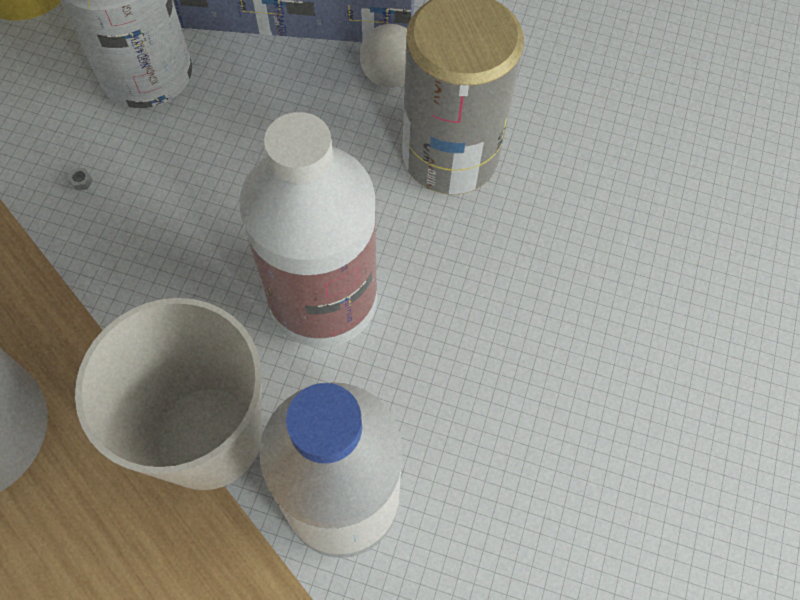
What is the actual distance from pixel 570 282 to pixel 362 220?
180 millimetres

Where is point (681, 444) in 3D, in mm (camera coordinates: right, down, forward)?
(166, 85, 501)

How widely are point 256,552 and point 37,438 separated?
0.140m

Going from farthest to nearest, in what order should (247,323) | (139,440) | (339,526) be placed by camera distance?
1. (247,323)
2. (139,440)
3. (339,526)

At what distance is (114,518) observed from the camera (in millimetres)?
476

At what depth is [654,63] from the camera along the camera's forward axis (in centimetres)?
61.8

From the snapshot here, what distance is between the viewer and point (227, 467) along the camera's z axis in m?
0.436

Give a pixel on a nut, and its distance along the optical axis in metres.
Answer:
(77, 175), 0.567 metres

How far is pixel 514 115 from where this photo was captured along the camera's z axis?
23.51 inches

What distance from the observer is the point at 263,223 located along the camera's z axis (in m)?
0.411

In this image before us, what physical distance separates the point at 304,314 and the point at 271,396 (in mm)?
64

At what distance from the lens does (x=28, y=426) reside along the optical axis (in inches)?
18.38

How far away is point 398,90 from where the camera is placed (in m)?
0.604

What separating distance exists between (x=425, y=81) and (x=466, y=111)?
0.030m

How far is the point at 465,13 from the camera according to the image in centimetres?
47.6

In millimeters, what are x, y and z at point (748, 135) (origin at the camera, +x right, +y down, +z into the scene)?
(244, -115, 593)

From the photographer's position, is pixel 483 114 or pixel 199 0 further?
pixel 199 0
